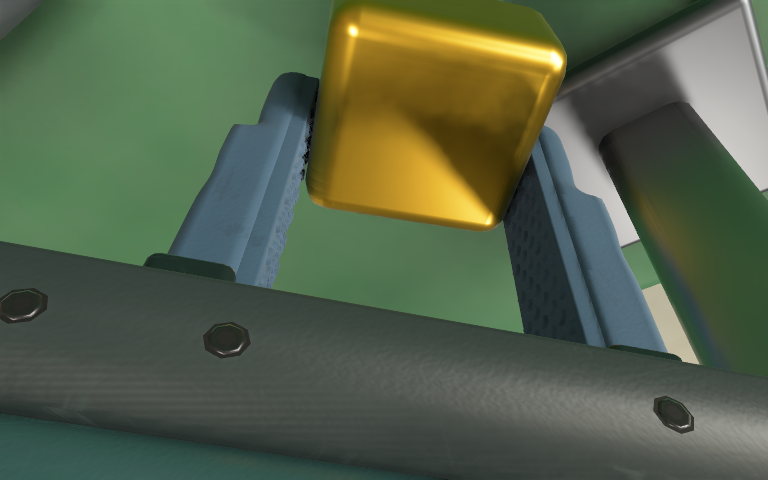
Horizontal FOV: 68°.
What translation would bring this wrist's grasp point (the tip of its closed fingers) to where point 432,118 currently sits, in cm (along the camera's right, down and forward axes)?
(0.3, 0.2, -2.9)

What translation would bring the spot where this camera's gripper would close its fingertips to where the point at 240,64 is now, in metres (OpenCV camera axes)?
(-0.051, -0.025, 0.022)

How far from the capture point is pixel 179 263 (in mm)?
80

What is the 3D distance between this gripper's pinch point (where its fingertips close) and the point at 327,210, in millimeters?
65

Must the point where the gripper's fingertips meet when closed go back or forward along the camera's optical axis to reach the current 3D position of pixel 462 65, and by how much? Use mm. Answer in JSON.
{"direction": "back", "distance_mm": 37}

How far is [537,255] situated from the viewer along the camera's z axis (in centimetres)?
11.7

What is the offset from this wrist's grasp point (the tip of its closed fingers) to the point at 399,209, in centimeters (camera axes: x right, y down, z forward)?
(-0.4, 2.1, -1.4)

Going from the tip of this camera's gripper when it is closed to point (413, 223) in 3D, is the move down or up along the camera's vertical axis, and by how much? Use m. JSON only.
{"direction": "down", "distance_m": 0.022}

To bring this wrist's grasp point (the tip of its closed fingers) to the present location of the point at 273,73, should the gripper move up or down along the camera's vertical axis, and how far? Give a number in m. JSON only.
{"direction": "up", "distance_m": 0.023}

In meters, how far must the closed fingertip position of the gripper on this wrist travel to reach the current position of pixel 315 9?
0.047

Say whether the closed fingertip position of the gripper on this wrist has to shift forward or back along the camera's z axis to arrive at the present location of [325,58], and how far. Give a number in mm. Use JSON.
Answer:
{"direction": "back", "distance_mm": 34}

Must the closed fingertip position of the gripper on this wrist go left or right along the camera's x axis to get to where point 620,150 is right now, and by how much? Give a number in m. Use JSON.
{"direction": "right", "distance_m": 0.059}

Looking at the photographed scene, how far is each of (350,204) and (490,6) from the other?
53 mm

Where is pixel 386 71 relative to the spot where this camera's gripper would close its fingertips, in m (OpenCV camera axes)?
(-0.007, -0.006, -0.036)

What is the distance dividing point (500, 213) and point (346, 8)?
0.194ft

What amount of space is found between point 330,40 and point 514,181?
5.2 cm

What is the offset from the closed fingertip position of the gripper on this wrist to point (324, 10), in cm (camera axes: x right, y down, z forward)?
(-2.4, -3.7, 1.1)

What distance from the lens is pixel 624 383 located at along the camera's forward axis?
0.067m

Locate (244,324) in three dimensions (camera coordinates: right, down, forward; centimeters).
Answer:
(-1.5, 0.9, 6.2)

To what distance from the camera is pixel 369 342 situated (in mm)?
64
